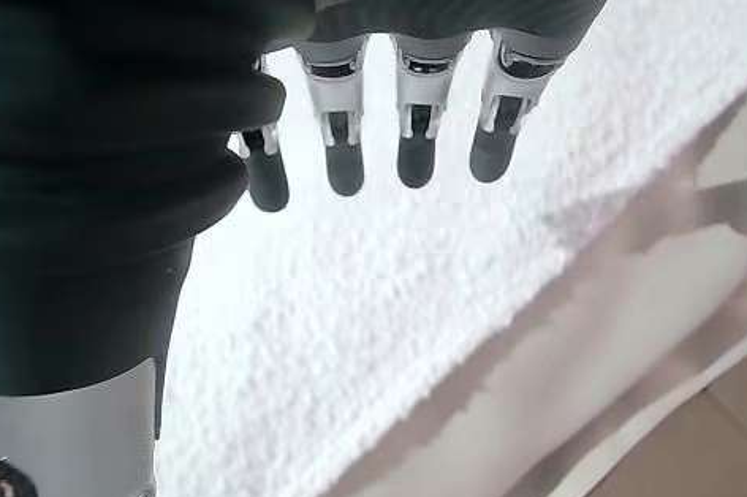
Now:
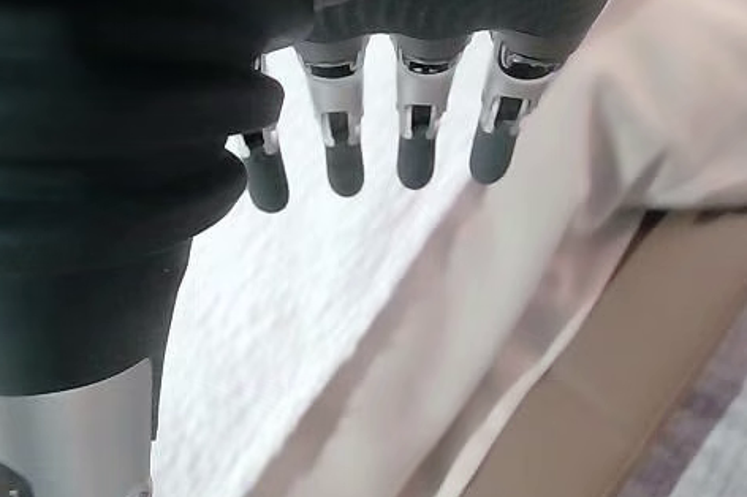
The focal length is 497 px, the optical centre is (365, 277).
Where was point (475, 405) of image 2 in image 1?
[614, 411]
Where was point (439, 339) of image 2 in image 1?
[596, 329]
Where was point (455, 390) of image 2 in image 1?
[598, 389]
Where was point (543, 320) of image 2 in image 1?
[718, 329]
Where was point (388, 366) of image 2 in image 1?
[532, 348]
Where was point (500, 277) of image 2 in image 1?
[686, 270]
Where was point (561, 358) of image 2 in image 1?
[726, 377]
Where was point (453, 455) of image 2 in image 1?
[576, 460]
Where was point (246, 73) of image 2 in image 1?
on the gripper
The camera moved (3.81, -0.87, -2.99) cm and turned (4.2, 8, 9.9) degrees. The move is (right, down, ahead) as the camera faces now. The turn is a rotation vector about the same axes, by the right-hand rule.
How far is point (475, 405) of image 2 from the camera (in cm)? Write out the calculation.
Same point in image 1: (614, 411)
Lens distortion: small
Without the rotation = (614, 411) rotated by (-4.2, -8, -9.9) degrees = (557, 404)
Parallax in x = 557 - 475 = 82 px
Pixels from centre = 557 - 365 = 192 px
Depth = (focal length · move right - pixels from centre · move ahead) / parallax = (497 · 3.81 - 192 · (-2.99)) / 82 = (1893.57 - (-574.08)) / 82 = 2467.65 / 82 = 30.1 cm
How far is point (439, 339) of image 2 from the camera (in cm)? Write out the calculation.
Same point in image 1: (596, 329)
Lens distortion: small
Without the rotation = (596, 329) rotated by (-4.2, -8, -9.9) degrees = (526, 329)
Parallax in x = 526 - 439 = 87 px
Pixels from centre = 526 - 365 = 161 px
Depth = (focal length · move right - pixels from centre · move ahead) / parallax = (497 · 3.81 - 161 · (-2.99)) / 87 = (1893.57 - (-481.39)) / 87 = 2374.96 / 87 = 27.3 cm
